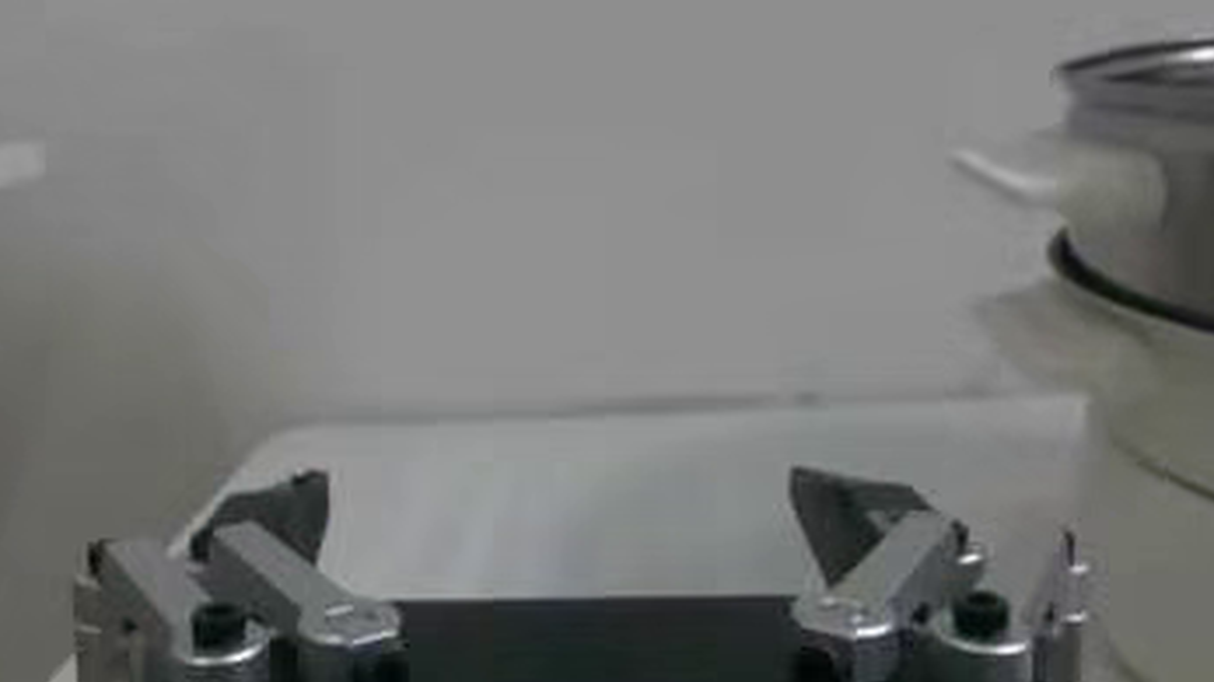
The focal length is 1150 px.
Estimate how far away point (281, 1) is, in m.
0.728
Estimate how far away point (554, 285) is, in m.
0.736
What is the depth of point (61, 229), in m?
0.778
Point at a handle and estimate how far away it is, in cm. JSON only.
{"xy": [1089, 180], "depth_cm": 36.5}
